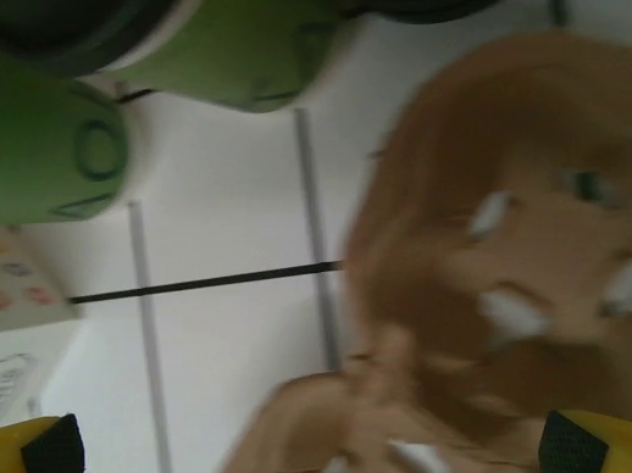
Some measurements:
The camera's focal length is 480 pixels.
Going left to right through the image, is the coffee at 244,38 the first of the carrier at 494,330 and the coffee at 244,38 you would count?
Yes.

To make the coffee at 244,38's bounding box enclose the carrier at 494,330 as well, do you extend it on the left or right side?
Right.

